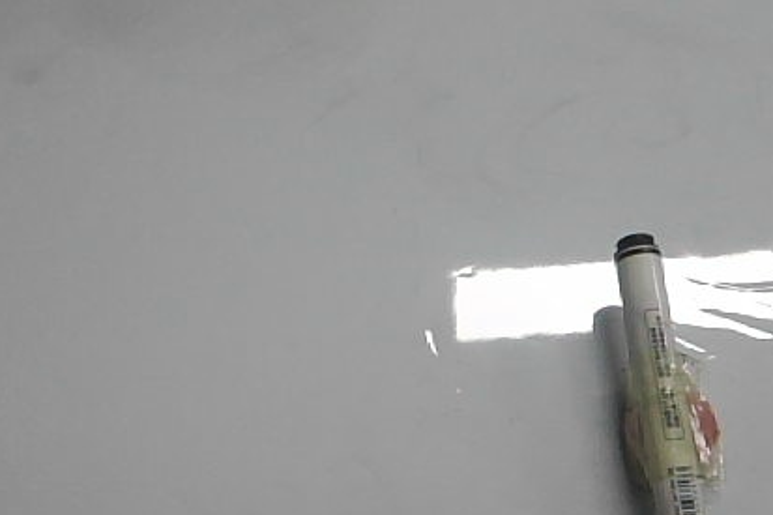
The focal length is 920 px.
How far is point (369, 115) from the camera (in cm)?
36.5
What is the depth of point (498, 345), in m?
0.326
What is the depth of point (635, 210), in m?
0.348
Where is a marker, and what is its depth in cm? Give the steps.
Position in the image: (661, 441)
Edge pixels: (634, 454), (697, 445)
Size in pixels = sqrt((697 - 634)^2 + (454 - 445)^2) = 64 px
True size ≈ 2.0 cm
Depth = focal length * true size / size in pixels = 920 * 2.0 / 64 = 28.8 cm
